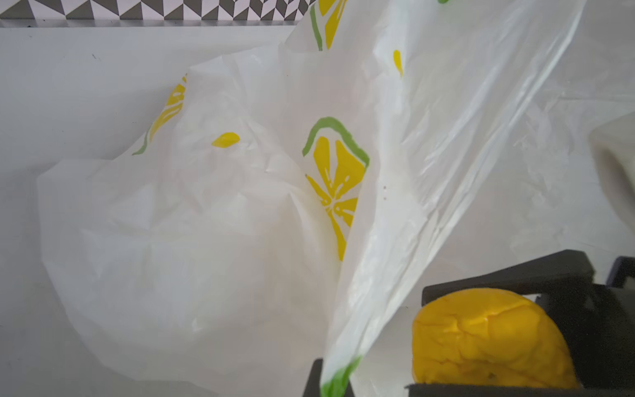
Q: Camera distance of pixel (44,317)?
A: 6.1in
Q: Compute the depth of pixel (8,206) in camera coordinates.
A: 6.9in
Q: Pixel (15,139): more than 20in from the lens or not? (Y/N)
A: N
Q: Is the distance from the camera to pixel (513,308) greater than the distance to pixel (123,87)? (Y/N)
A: N
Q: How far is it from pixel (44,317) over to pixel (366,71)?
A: 8.2in
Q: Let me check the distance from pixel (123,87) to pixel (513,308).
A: 13.0in
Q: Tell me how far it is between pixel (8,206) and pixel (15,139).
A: 2.1in
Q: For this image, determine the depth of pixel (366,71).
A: 3.8in
